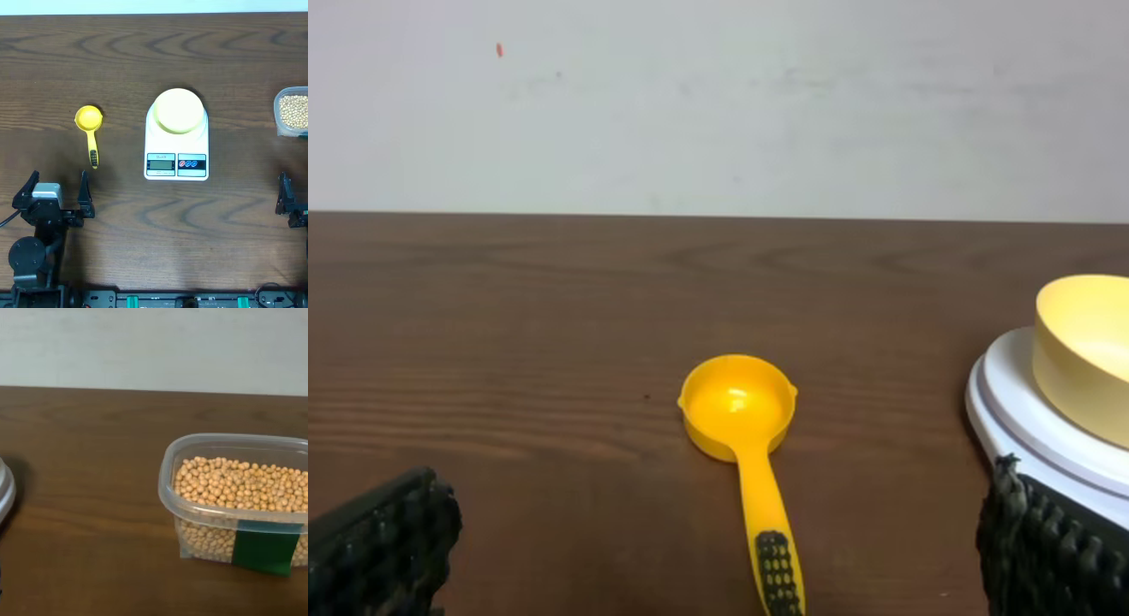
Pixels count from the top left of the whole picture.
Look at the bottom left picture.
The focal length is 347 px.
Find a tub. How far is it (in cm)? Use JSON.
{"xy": [261, 547], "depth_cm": 26.9}
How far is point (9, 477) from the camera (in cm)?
37.3
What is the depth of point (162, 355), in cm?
58.0
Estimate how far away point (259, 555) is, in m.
0.278
